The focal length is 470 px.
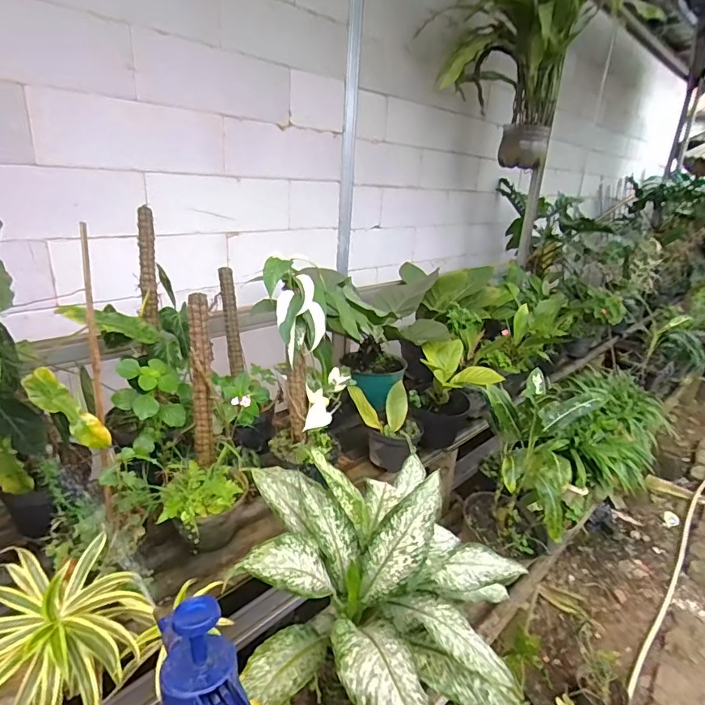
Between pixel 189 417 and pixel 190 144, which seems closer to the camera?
pixel 189 417

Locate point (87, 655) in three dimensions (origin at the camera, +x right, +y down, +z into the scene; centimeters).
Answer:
(-34.0, 38.9, 60.4)

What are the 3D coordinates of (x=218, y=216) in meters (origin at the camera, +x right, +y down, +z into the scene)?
(-0.496, -0.505, 1.745)

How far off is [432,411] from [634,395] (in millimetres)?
1182

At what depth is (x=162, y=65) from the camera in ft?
4.827

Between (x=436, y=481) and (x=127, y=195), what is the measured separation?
4.521 ft

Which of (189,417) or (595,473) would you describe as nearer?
(189,417)

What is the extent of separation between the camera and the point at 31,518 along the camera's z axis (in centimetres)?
103.9

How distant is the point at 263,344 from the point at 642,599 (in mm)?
1937

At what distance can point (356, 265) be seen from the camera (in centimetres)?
242.1

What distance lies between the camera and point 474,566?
73.3cm

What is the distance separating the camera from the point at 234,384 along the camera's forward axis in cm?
121.4

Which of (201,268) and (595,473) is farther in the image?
(201,268)

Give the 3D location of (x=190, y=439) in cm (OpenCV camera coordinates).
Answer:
(-35.2, 18.9, 102.4)

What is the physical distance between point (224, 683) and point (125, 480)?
554 millimetres

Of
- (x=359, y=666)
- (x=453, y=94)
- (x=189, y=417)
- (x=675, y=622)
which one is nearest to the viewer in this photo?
(x=359, y=666)

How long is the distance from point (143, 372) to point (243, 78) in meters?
1.255

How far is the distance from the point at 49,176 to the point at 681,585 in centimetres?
285.4

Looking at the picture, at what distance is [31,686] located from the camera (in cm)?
56.5

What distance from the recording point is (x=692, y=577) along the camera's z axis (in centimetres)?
209.6

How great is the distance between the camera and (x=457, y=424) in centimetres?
153.3

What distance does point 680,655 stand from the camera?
1731 mm

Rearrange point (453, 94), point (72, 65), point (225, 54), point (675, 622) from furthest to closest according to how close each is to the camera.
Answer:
point (453, 94)
point (675, 622)
point (225, 54)
point (72, 65)
